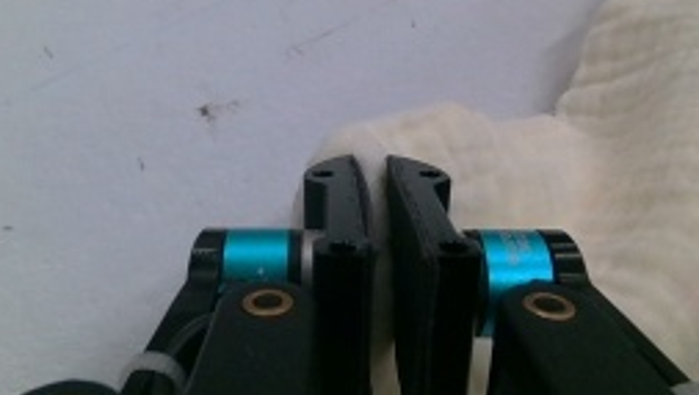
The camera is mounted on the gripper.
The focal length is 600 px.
**Question:** Find the distance between the spot at (161,360) and the camera.
[1] 4.4 centimeters
[2] 6.6 centimeters
**Answer:** [2] 6.6 centimeters

**Question:** please estimate depth for the spot at (360,219)
[1] 13.0 centimeters
[2] 8.9 centimeters
**Answer:** [2] 8.9 centimeters

**Question:** Please give distance of the spot at (360,219) from the spot at (650,305).
[1] 1.5 centimeters
[2] 3.1 centimeters
[3] 6.6 centimeters
**Answer:** [3] 6.6 centimeters

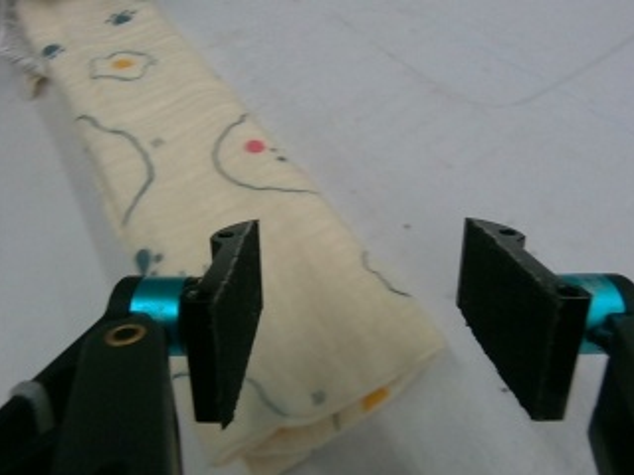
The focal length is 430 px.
**Question:** Find the distance between the spot at (518,111) and the camera.
[1] 13.4 centimeters
[2] 18.9 centimeters
**Answer:** [2] 18.9 centimeters

**Question:** please estimate depth for the spot at (381,244)
[1] 7.8 centimeters
[2] 16.0 centimeters
**Answer:** [2] 16.0 centimeters

**Question:** Please give distance of the spot at (518,111) from the spot at (508,394).
[1] 12.4 centimeters
[2] 7.1 centimeters
[3] 21.7 centimeters
**Answer:** [1] 12.4 centimeters

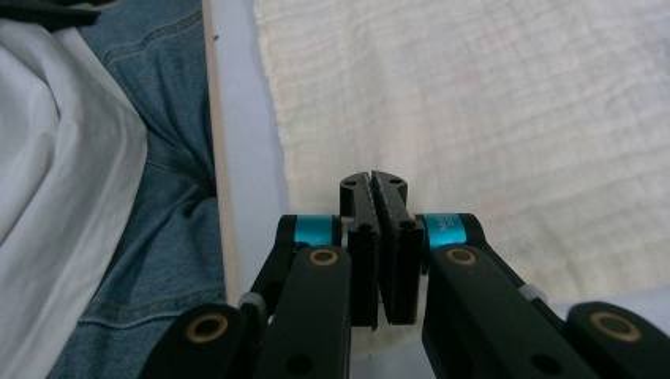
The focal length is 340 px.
**Question:** Find the distance between the spot at (550,243) and the camera.
[1] 4.9 centimeters
[2] 10.2 centimeters
**Answer:** [2] 10.2 centimeters

**Question:** please estimate depth for the spot at (536,161)
[1] 24.4 centimeters
[2] 5.3 centimeters
[3] 2.5 centimeters
[4] 11.4 centimeters
**Answer:** [4] 11.4 centimeters

**Question:** Please give distance of the spot at (316,84) from the spot at (531,21).
[1] 34.9 centimeters
[2] 22.3 centimeters
[3] 9.1 centimeters
[4] 14.2 centimeters
**Answer:** [3] 9.1 centimeters

